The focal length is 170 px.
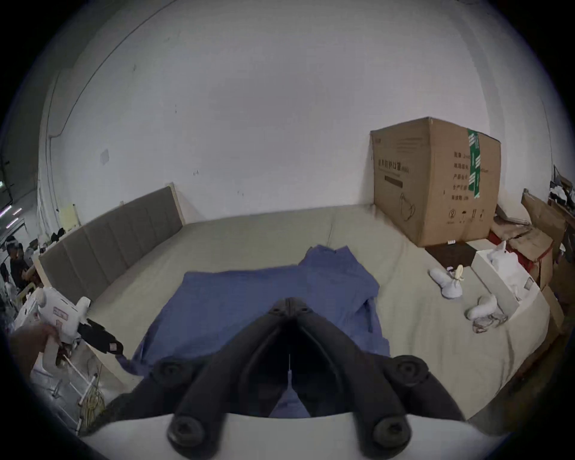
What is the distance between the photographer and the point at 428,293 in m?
0.352

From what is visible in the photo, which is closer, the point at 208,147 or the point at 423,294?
the point at 423,294

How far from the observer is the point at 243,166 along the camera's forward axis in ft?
3.576

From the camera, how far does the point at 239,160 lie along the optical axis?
107.6 centimetres

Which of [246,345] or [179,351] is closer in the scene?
[246,345]

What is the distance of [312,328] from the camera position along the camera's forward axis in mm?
74

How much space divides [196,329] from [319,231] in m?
0.642

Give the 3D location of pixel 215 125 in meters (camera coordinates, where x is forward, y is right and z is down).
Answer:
(0.977, -0.505, -0.730)

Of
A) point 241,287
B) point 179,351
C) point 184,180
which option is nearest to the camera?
point 179,351

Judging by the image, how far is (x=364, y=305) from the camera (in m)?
0.378

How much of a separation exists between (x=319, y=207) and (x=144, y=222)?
47.81 inches

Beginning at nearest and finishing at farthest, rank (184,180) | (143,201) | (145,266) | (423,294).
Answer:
(423,294) < (145,266) < (143,201) < (184,180)

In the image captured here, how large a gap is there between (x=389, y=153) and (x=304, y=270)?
2.432 feet

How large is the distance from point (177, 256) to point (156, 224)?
45.6 cm

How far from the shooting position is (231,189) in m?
1.168

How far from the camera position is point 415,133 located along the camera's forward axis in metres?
0.456

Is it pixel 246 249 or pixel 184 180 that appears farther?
pixel 184 180

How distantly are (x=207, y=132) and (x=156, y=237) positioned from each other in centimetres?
82.9

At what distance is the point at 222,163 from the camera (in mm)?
1092

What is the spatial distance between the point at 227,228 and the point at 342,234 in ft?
2.224

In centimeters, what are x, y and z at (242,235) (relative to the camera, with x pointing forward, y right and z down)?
(89.0, -24.3, 2.9)

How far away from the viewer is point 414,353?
0.737 feet

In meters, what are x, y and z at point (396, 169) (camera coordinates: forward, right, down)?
(0.695, 0.535, -0.297)
